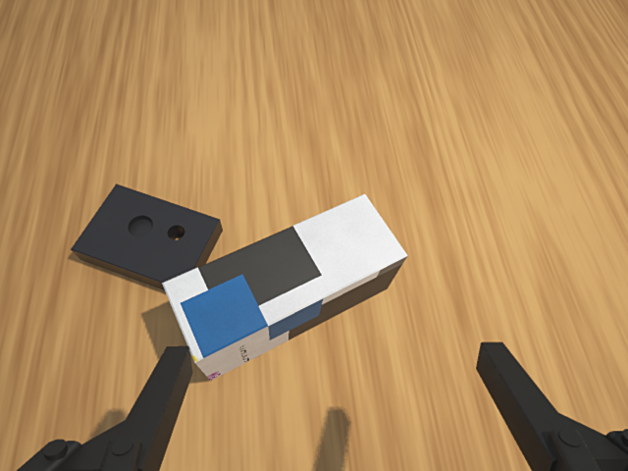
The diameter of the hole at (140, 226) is 1.5 centimeters.
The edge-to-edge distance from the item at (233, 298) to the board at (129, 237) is 0.7 centimeters.
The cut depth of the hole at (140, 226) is 0.5 centimeters.
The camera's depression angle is 62 deg.
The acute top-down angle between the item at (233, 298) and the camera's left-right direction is 29 deg.
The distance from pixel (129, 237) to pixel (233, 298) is 9.1 centimeters.
